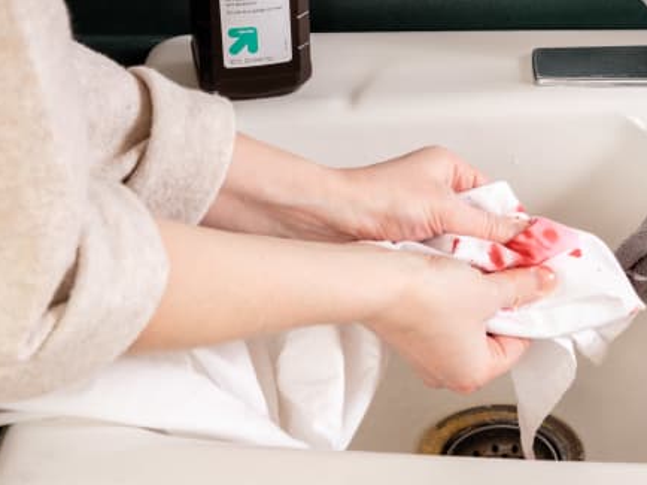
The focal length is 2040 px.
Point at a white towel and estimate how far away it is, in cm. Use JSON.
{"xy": [345, 355], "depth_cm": 130.2}
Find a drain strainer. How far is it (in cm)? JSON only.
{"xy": [498, 436], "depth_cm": 149.0}
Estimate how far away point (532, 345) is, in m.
1.340
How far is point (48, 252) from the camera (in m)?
0.999
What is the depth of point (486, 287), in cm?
128.9
